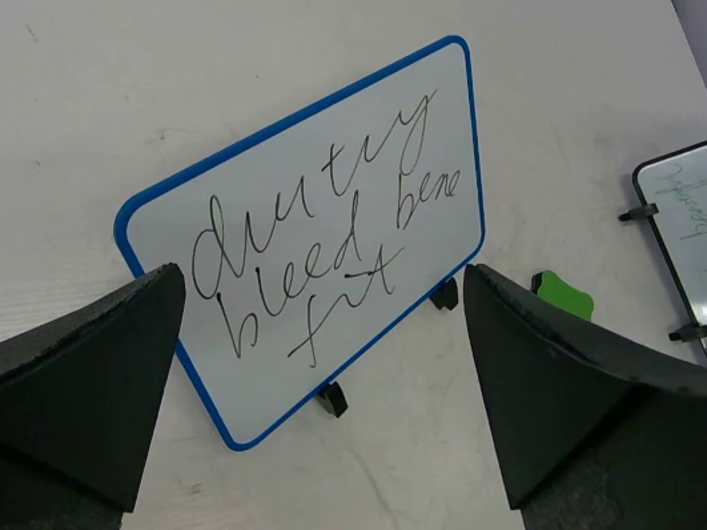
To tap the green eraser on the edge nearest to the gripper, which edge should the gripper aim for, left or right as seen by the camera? Left
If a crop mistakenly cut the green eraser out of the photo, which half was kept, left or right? Left
